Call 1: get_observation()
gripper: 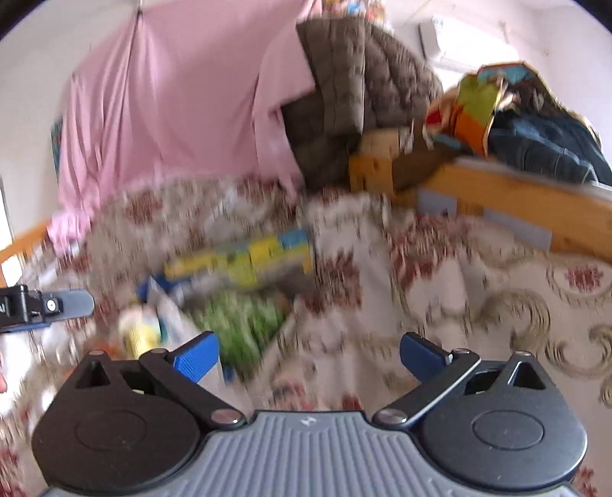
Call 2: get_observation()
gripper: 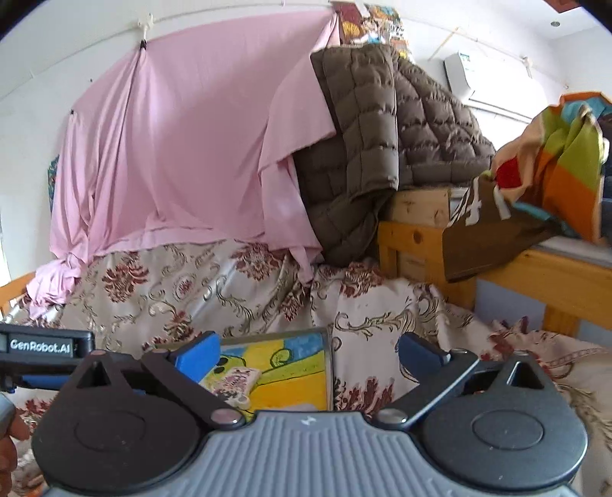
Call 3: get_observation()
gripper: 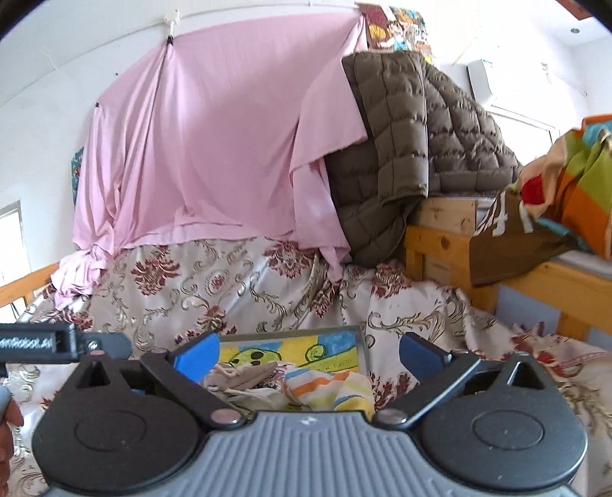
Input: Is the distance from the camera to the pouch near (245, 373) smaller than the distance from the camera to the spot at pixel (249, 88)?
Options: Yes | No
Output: Yes
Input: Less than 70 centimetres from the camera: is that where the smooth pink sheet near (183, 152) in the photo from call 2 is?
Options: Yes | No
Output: No
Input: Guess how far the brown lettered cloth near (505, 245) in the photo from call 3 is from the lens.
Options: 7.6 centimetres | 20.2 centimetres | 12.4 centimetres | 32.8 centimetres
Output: 32.8 centimetres
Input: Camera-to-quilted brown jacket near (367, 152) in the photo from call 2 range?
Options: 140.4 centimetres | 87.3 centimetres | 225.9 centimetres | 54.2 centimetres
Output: 54.2 centimetres
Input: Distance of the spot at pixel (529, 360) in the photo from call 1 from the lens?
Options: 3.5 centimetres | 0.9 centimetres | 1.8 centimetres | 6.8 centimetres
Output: 6.8 centimetres
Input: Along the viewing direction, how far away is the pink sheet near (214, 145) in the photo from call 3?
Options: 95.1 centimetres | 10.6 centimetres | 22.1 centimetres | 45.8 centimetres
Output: 95.1 centimetres
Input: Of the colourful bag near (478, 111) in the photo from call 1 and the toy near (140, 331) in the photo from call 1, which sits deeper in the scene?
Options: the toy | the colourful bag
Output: the colourful bag
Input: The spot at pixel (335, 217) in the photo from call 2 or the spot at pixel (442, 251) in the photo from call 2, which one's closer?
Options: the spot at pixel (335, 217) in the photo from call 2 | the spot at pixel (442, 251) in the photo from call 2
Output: the spot at pixel (442, 251) in the photo from call 2
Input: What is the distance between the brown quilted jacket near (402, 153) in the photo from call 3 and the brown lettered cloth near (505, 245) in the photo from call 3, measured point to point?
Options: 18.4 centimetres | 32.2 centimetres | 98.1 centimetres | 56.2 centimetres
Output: 32.2 centimetres
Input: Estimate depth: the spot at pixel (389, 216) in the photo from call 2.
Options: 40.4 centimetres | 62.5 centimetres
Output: 62.5 centimetres
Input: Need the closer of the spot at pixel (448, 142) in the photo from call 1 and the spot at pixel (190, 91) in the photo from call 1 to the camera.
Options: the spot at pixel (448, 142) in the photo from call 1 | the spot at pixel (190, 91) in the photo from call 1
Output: the spot at pixel (448, 142) in the photo from call 1
